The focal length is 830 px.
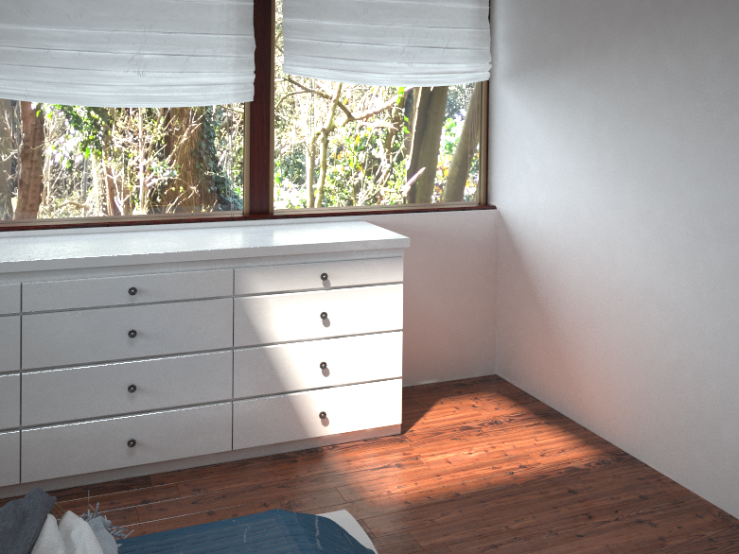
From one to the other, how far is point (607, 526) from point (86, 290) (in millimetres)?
2074

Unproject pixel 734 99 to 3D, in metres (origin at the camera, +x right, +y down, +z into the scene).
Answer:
(1.31, -0.63, 2.85)

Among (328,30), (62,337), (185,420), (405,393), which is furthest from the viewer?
(405,393)

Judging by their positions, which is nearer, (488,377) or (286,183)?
(286,183)

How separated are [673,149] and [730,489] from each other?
125 centimetres

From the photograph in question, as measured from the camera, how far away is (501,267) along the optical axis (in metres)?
4.52

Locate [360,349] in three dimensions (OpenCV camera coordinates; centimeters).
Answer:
(-4, 30, 369)

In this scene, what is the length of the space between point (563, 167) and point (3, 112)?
2557 mm

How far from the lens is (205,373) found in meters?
3.46

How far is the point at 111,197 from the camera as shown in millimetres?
3869

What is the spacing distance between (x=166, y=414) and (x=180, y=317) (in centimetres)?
38

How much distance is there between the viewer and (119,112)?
12.5ft

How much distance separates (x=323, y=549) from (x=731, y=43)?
215 centimetres

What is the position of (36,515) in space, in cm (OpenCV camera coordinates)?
(-83, 58, 226)

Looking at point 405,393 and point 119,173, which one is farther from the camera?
point 405,393

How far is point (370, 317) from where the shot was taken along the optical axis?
3.68m

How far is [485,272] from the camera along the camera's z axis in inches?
179

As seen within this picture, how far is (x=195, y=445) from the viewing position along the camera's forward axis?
350 cm

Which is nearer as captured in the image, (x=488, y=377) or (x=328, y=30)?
(x=328, y=30)

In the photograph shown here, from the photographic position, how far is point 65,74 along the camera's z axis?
141 inches

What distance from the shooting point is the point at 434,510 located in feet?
10.5

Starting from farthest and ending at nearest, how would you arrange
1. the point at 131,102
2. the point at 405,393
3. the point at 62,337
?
the point at 405,393 → the point at 131,102 → the point at 62,337

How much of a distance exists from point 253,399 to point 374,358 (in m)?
0.54
